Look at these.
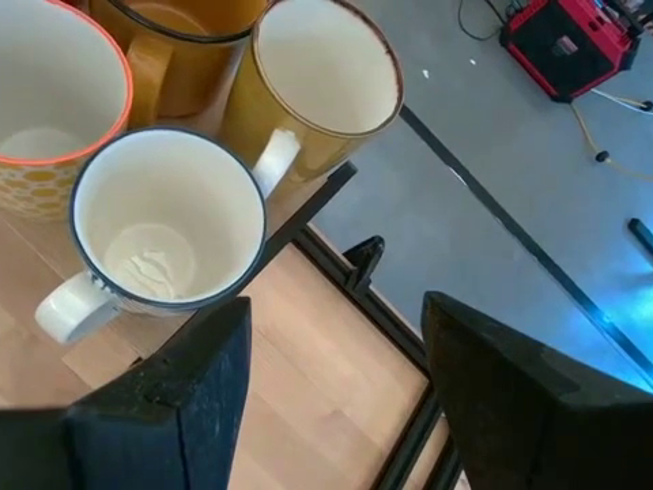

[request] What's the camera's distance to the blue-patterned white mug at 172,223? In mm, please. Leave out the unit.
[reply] 245
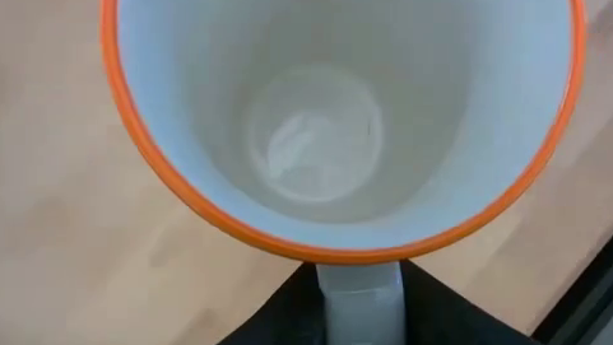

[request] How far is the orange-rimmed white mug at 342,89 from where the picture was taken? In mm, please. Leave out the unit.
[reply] 133
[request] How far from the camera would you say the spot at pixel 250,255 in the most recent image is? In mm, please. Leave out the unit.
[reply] 211
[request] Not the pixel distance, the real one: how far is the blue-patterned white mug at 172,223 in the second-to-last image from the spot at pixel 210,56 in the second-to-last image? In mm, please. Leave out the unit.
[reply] 100
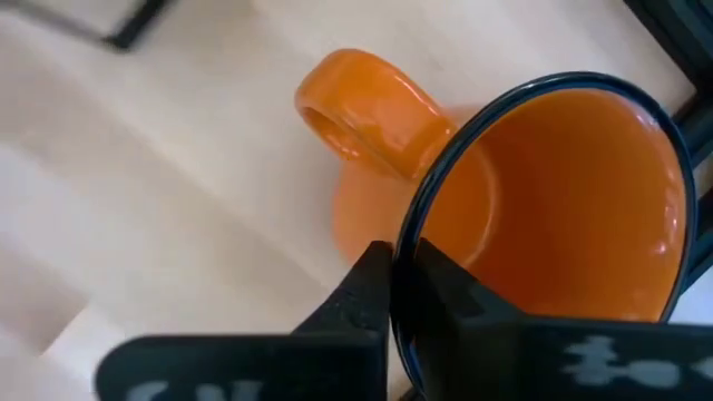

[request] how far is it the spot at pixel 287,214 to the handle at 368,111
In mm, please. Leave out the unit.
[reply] 115
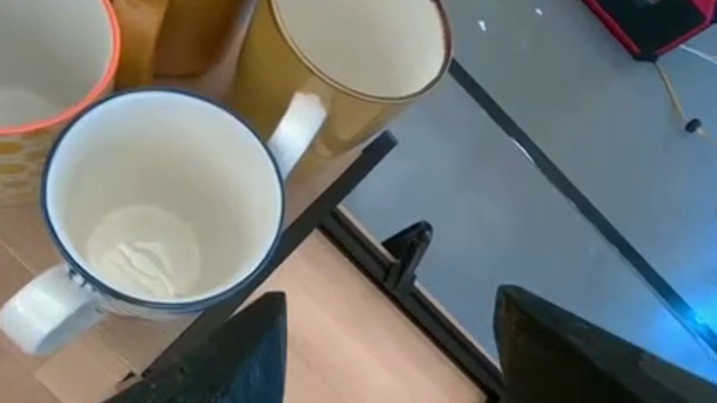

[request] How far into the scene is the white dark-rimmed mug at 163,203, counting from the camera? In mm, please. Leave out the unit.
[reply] 243
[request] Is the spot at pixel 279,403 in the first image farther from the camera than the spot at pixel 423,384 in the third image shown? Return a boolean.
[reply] true
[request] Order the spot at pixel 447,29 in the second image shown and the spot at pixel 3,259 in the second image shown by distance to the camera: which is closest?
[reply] spot at pixel 447,29 in the second image shown
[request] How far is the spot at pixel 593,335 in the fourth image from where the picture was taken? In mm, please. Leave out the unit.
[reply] 83
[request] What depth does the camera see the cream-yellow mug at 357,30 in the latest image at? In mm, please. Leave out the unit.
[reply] 251
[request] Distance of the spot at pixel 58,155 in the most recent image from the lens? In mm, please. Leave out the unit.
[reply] 180
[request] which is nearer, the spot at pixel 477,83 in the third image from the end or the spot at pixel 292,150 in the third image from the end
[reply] spot at pixel 477,83 in the third image from the end
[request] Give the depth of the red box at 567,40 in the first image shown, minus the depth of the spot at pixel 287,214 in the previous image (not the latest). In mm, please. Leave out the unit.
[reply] 1931
